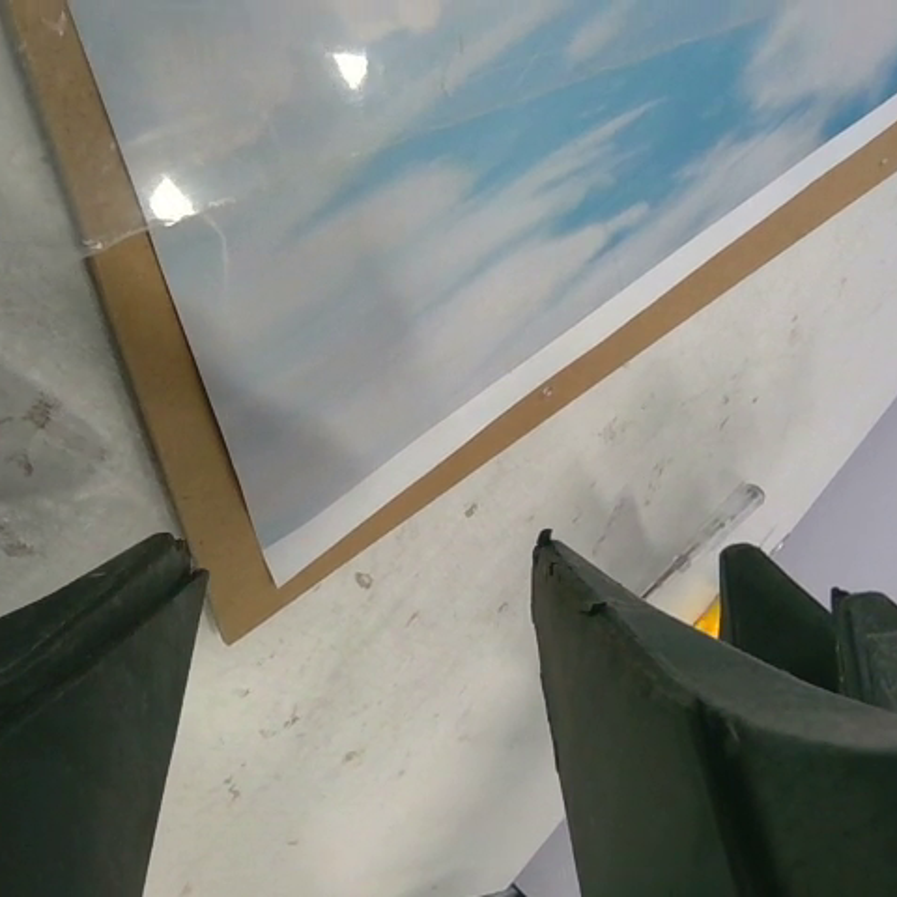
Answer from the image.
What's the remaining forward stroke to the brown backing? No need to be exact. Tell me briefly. Estimated 0.02 metres.
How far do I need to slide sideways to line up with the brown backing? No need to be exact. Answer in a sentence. That's 0.04 metres left.
